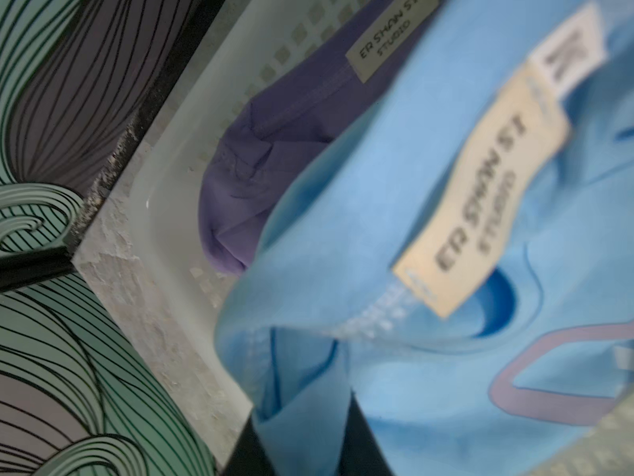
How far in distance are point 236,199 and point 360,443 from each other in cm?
11.1

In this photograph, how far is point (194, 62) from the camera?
0.231 metres

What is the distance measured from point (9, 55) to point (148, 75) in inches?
3.69

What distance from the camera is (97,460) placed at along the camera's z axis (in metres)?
0.288

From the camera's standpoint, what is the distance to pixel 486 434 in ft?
0.418

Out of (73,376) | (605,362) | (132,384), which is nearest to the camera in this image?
(605,362)

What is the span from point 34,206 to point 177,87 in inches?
8.44

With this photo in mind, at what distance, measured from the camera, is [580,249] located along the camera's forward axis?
0.091m

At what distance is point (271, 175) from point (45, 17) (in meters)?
0.199

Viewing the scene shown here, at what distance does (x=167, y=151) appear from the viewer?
0.135 meters

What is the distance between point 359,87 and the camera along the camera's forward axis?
5.34 inches

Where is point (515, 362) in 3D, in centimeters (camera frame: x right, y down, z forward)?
(8.7, 5.1, 12.1)

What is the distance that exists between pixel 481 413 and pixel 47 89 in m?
0.359

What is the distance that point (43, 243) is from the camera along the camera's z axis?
1.086 ft

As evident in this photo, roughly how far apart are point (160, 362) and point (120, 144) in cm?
24.5

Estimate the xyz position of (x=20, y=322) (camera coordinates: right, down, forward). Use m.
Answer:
(-0.354, 0.094, 0.300)

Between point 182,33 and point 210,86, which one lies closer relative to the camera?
point 210,86

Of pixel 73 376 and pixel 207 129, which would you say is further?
pixel 73 376

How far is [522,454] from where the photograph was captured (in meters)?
0.129

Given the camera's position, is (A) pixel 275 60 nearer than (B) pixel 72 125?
Yes

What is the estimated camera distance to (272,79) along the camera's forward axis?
129 mm

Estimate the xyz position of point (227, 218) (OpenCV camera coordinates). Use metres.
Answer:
(-0.048, -0.010, 0.140)

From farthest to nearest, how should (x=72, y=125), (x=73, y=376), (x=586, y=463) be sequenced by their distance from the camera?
(x=73, y=376) → (x=72, y=125) → (x=586, y=463)
